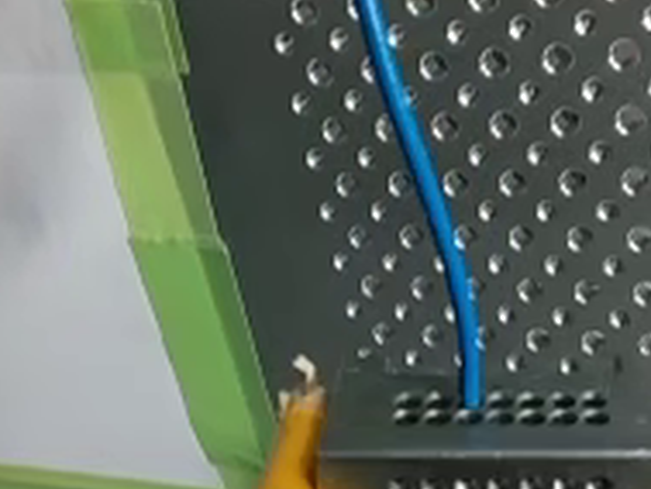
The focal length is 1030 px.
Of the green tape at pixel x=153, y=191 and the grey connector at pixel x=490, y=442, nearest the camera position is the grey connector.
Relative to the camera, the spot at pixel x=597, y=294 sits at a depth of 0.338 m.
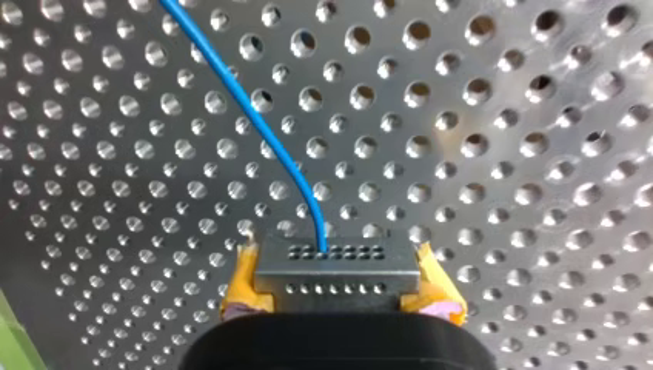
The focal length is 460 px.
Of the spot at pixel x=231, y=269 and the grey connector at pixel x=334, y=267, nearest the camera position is the grey connector at pixel x=334, y=267.
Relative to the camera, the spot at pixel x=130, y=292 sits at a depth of 0.262 m.
